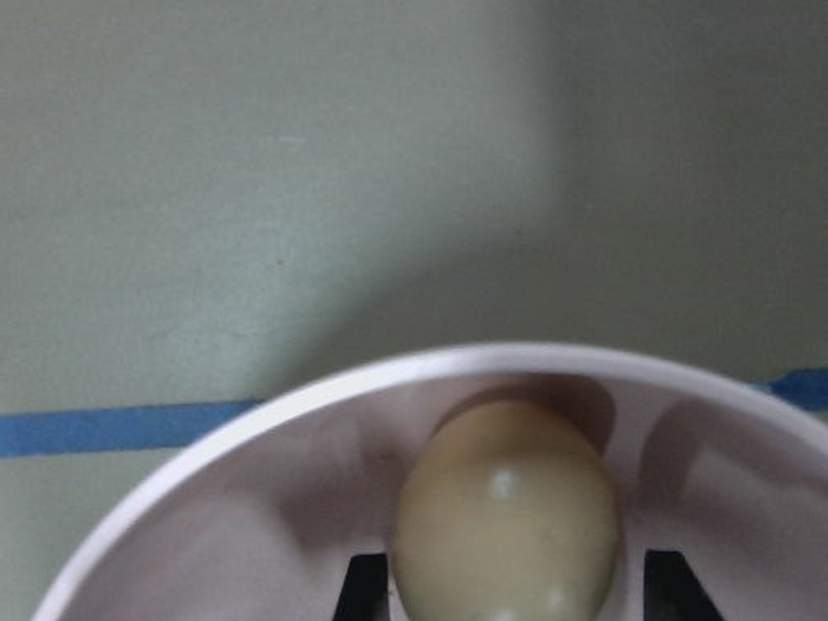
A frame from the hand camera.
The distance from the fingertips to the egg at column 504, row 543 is 3 centimetres.
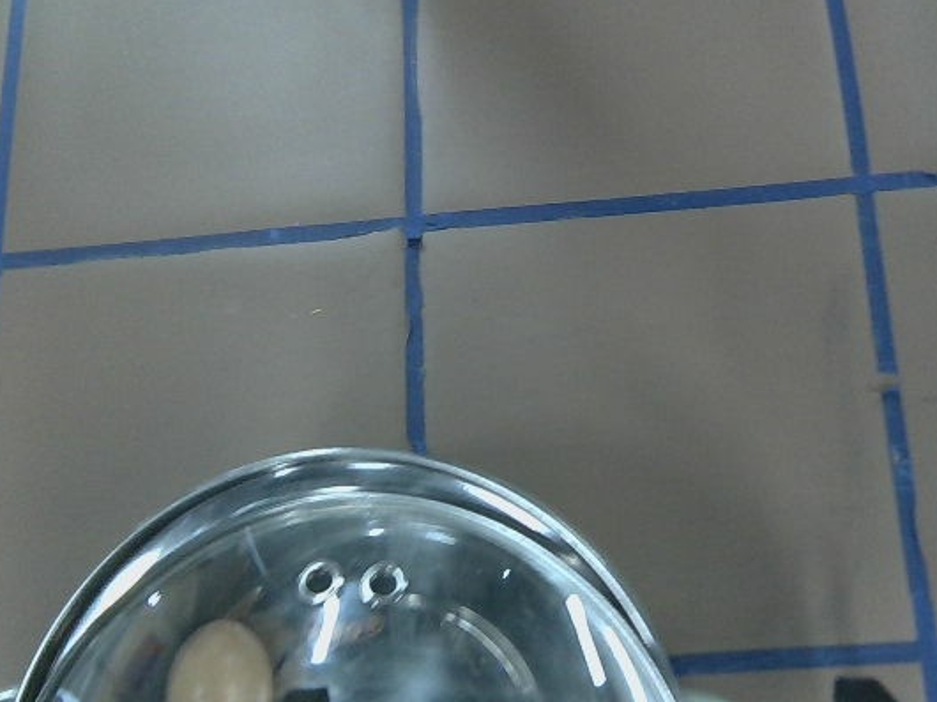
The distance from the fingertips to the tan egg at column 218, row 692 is 24 centimetres.
